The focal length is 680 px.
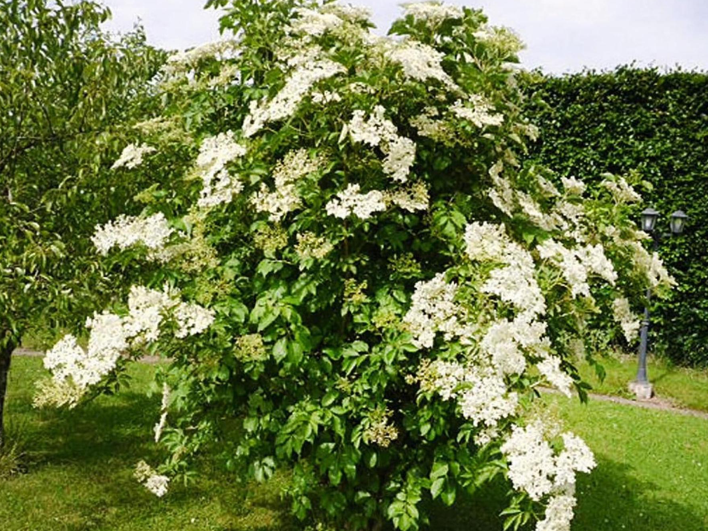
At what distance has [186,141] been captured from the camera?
13.9 ft

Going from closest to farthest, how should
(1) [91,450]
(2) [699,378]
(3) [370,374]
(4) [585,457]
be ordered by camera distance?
1. (4) [585,457]
2. (3) [370,374]
3. (1) [91,450]
4. (2) [699,378]

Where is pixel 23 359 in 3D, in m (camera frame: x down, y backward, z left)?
(1.39, -9.96, 4.90)

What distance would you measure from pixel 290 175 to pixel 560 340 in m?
2.02

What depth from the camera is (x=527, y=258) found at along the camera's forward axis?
10.7ft

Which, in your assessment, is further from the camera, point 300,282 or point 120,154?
point 120,154

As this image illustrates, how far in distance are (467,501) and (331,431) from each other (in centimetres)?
254

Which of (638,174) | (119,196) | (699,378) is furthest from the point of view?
(699,378)

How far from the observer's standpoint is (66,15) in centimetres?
530

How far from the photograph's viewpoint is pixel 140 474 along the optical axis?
13.3 ft

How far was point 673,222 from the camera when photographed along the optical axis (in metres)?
9.77

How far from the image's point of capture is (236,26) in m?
4.14

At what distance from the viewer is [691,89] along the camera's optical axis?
10.6m

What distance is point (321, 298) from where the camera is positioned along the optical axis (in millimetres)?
3684

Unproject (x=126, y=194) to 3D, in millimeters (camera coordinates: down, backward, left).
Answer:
(-558, -5341, 1804)

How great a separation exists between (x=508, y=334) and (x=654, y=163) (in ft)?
29.6

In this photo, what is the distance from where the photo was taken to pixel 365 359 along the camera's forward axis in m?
3.76

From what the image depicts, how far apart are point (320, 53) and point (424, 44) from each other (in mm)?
605

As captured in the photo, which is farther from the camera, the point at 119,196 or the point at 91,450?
the point at 91,450

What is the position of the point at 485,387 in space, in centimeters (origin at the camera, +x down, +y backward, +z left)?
(54, -302, -58)

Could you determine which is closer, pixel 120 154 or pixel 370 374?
pixel 370 374

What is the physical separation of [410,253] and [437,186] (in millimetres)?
439

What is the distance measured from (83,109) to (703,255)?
925 centimetres
